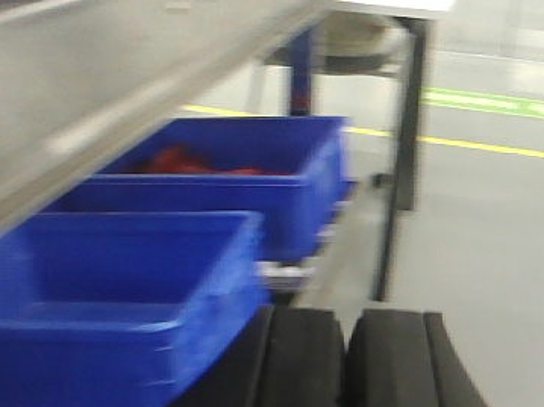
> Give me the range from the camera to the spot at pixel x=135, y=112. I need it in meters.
0.538
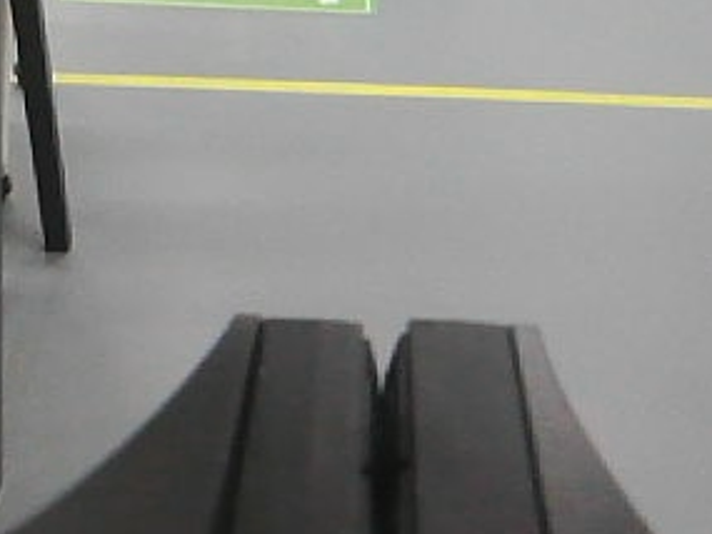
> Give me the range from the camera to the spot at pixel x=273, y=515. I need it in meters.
0.088
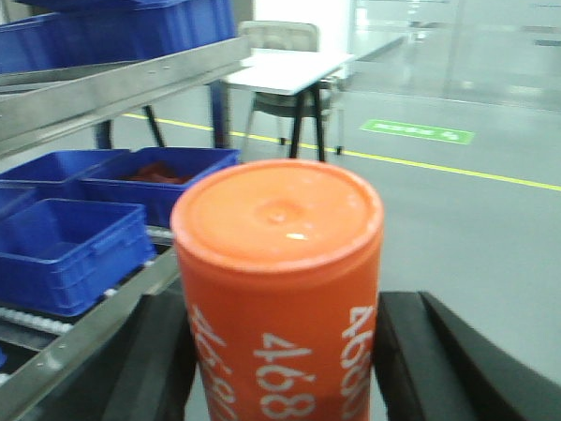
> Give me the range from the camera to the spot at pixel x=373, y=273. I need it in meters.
0.093
